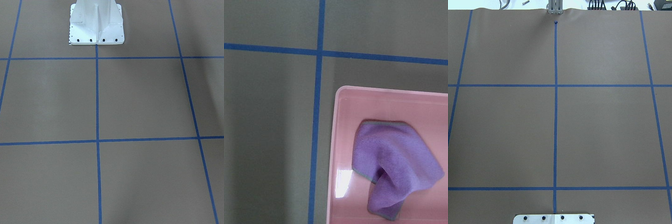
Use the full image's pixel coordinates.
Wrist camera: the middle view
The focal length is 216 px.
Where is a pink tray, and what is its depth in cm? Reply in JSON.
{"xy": [343, 154], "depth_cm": 39.3}
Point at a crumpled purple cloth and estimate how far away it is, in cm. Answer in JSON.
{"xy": [394, 163], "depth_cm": 33.4}
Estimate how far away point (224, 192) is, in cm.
38.0
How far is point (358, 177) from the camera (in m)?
0.40
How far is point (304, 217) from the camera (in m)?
0.39
